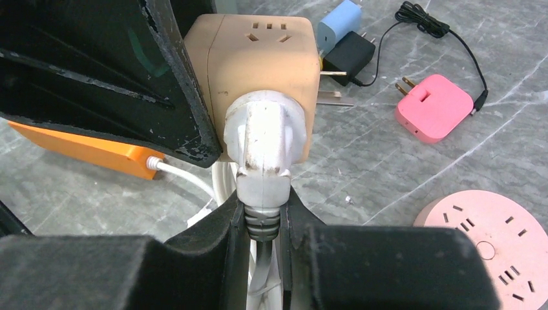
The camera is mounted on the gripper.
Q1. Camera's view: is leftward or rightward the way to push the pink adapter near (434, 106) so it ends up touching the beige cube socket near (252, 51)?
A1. Leftward.

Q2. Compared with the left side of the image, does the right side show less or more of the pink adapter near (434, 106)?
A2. More.

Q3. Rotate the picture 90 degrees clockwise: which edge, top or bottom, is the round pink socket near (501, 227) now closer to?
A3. Bottom.

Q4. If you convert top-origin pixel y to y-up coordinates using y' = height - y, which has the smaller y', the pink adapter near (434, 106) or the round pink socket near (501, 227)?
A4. The round pink socket.

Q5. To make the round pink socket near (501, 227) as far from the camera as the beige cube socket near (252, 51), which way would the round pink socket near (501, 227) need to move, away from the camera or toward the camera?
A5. Toward the camera.

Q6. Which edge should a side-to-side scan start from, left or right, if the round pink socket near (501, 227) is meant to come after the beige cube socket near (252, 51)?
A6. Left.

